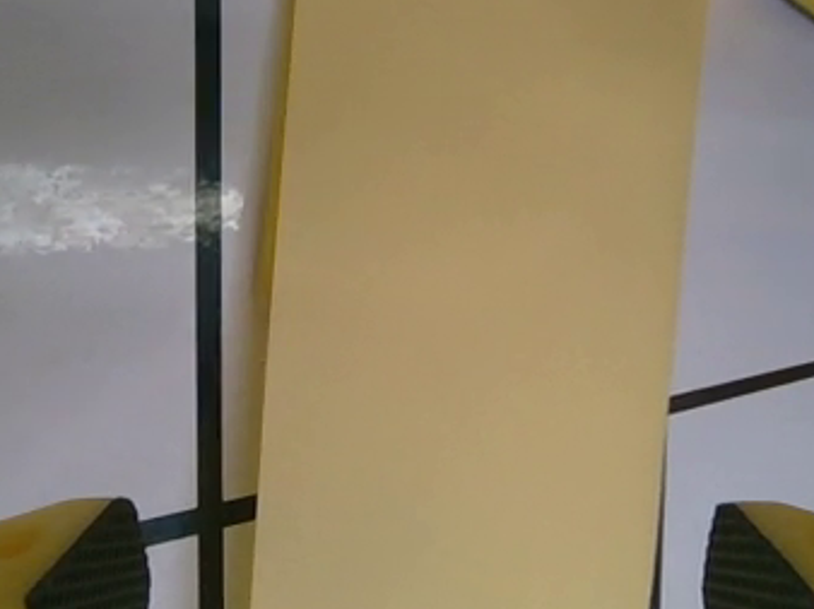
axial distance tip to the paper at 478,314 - 7.1 cm
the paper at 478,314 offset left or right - right 1.0 cm
